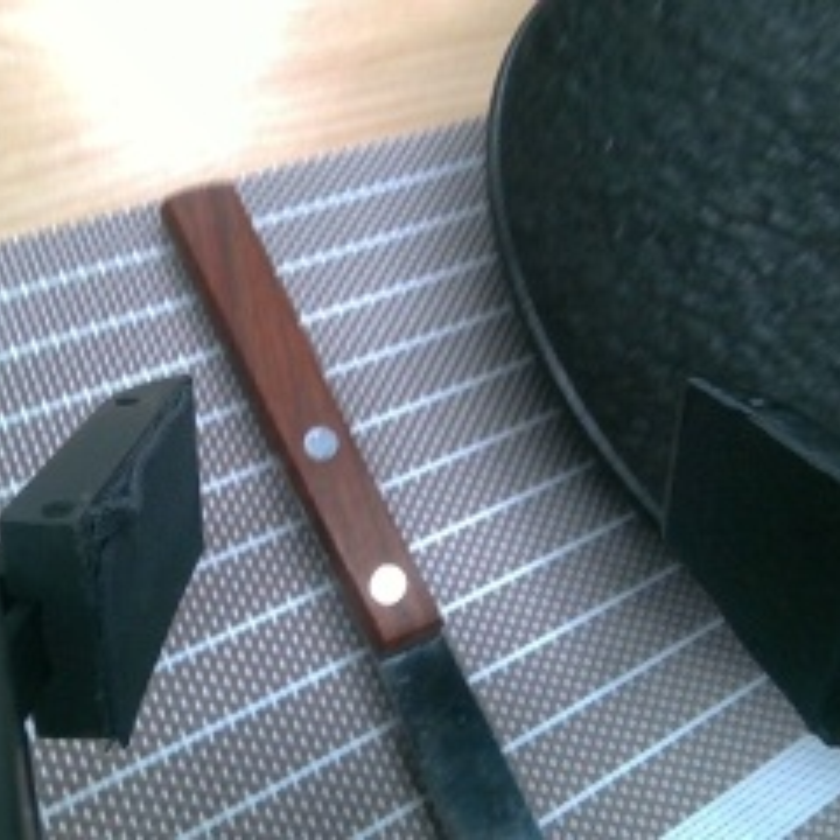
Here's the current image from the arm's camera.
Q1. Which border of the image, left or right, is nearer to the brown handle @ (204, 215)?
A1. left

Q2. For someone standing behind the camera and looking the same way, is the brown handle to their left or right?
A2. left

